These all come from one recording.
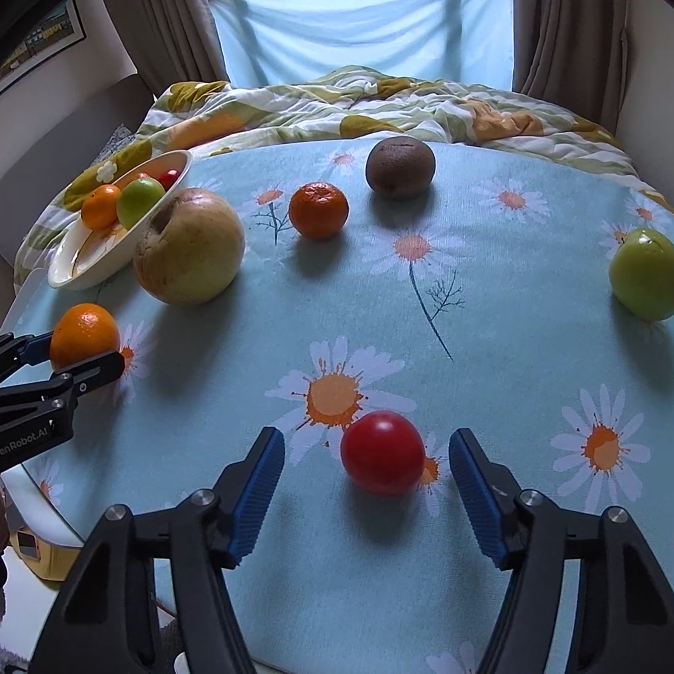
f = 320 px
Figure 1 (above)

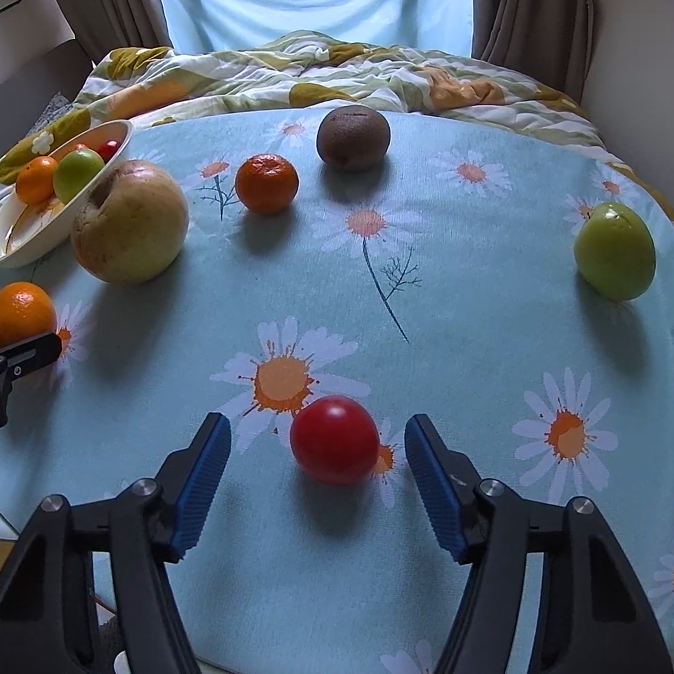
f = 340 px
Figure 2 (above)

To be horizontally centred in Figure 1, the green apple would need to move right.
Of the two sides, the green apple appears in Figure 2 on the left.
